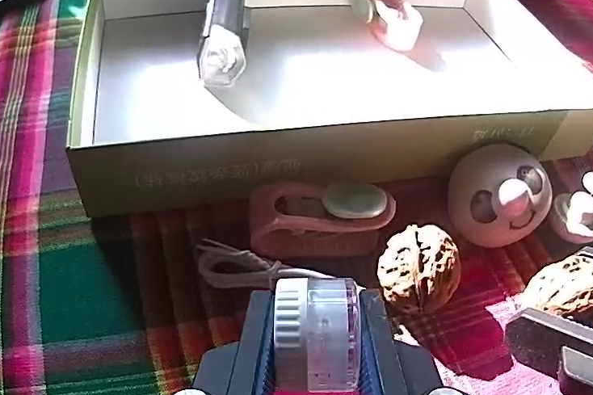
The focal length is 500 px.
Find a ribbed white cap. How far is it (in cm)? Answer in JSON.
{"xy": [292, 332], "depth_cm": 10.0}
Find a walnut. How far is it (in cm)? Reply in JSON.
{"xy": [574, 294], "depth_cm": 12.7}
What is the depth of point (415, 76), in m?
0.260
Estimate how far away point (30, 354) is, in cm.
13.7
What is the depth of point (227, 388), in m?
0.084
